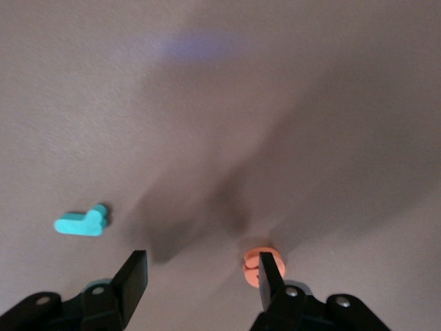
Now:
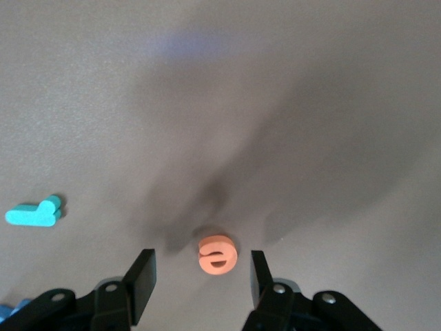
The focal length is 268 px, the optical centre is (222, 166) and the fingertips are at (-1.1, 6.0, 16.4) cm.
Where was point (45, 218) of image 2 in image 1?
[91, 228]
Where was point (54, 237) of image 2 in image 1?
[101, 246]
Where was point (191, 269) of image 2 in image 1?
[238, 283]
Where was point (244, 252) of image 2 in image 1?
[291, 265]
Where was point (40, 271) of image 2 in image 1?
[86, 279]
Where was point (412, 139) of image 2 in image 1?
out of view
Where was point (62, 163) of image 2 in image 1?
[103, 171]
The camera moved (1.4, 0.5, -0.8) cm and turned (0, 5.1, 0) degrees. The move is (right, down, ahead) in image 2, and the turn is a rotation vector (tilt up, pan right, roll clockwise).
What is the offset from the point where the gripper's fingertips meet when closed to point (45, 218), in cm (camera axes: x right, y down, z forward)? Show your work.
Match in image 1: (91, 228)
Lens distortion: small, but the shift is too small to rely on once the turn is undone
Depth by eye ≈ 14.8 cm
Right of the camera = (x - centre x) * depth / focal length = (45 - 222) * 14.8 / 268 = -9.8 cm
Down from the camera = (y - centre y) * depth / focal length = (218 - 166) * 14.8 / 268 = 2.9 cm
From the fingertips = (right, down, depth) - fingertips = (-9.8, 2.9, 14.8) - (-1.1, 6.0, 16.4) = (-8.7, -3.1, -1.6) cm
Between the fingers? no
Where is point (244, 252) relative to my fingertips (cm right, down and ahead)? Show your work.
Match in image 1: (291, 265)
Lens distortion: small
Corrected for the turn = (291, 265) rotated by (0, -5.1, 0) degrees = (266, 263)
Parallax in x = 266 - 244 = 22 px
Pixels from centre = 266 - 222 = 44 px
Depth = (focal length * move right - pixels from centre * move ahead) / parallax = (268 * 1.4 - 44 * (-0.8)) / 22 = (375.2 - (-35.2)) / 22 = 410.4 / 22 = 18.7 cm
Right of the camera = (x - centre x) * depth / focal length = (244 - 222) * 18.7 / 268 = 1.5 cm
Down from the camera = (y - centre y) * depth / focal length = (252 - 166) * 18.7 / 268 = 6.0 cm
From the fingertips = (right, down, depth) - fingertips = (1.5, 6.0, 18.7) - (-1.1, 6.0, 16.4) = (2.6, 0.0, 2.3) cm
Between the fingers? no
